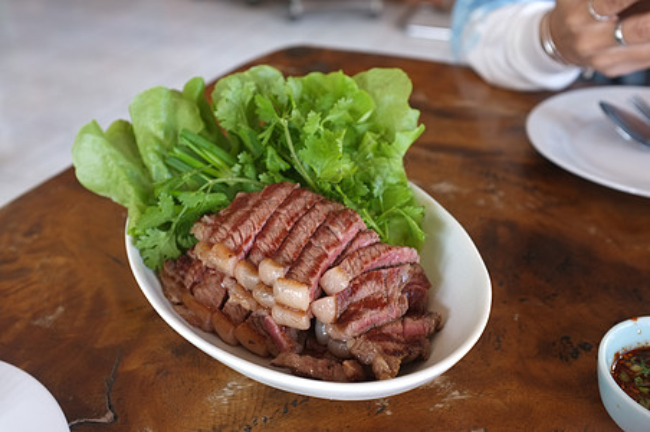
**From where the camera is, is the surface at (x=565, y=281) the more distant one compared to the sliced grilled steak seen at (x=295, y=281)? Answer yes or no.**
Yes.

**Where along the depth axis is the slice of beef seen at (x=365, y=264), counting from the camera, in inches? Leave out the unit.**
20.7

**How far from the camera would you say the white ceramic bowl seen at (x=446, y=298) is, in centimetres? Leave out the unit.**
55.4

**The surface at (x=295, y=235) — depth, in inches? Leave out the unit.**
21.2

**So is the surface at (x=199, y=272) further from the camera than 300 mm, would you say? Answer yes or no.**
Yes.

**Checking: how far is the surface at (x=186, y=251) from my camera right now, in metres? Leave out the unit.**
0.584

